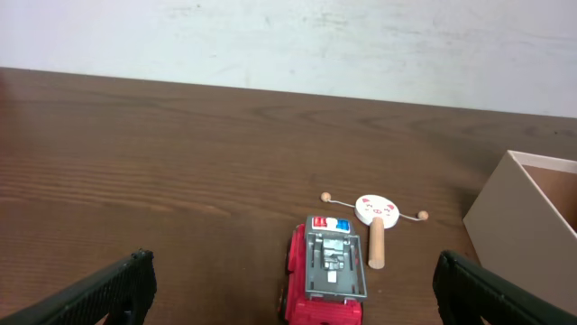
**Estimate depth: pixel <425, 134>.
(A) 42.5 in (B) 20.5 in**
B

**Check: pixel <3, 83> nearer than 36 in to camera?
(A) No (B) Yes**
B

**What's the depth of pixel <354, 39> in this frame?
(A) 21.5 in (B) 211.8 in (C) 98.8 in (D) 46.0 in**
A

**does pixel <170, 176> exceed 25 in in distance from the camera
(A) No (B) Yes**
A

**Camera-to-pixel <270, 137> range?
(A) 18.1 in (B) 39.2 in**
A

